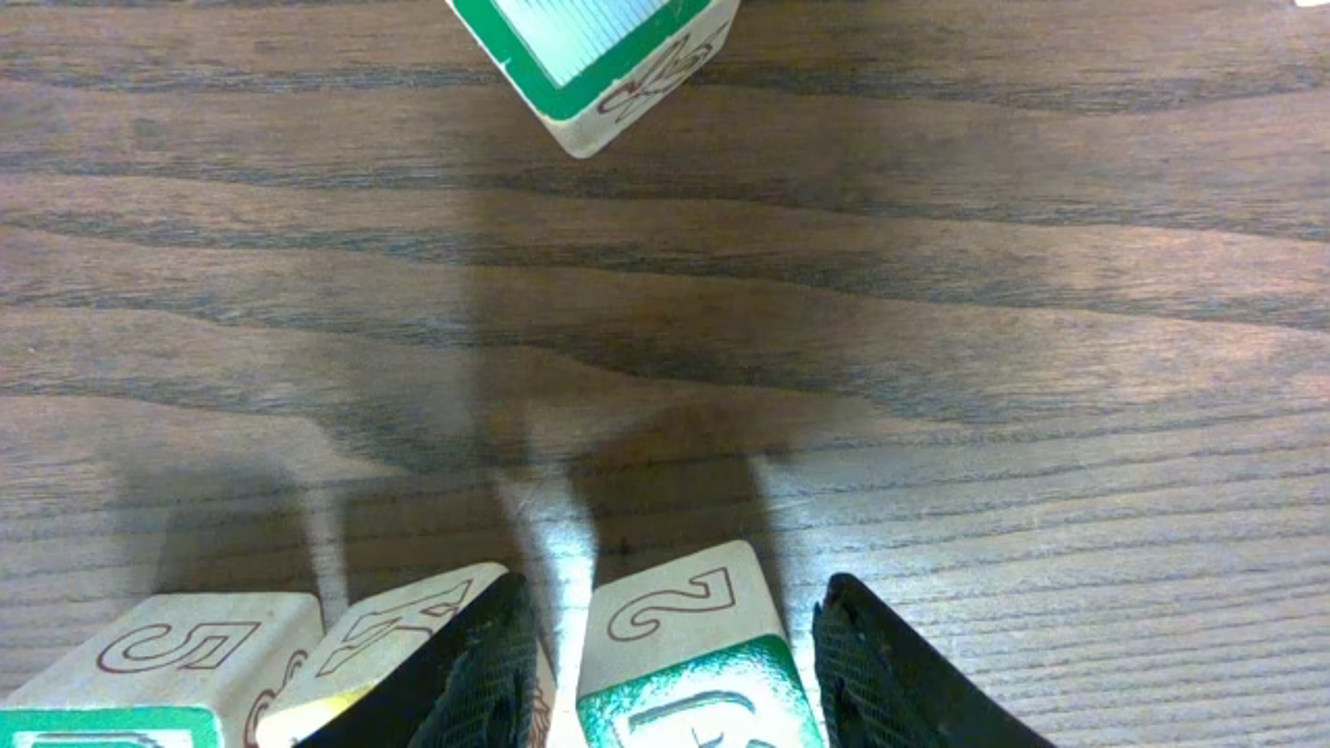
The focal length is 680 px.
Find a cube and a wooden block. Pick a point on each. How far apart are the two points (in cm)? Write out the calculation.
Cube: at (593, 55), depth: about 7.5 cm
Wooden block: at (690, 676), depth: about 8.9 cm
Gap across the image: about 7.6 cm
Depth gap = 8.9 - 7.5 = 1.4 cm
Distance = sqrt(gap across the image^2 + depth gap^2) = sqrt(7.6^2 + 1.4^2) = 7.7 cm
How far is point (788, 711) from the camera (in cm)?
8.9
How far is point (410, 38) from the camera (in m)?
0.102
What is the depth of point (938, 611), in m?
0.123
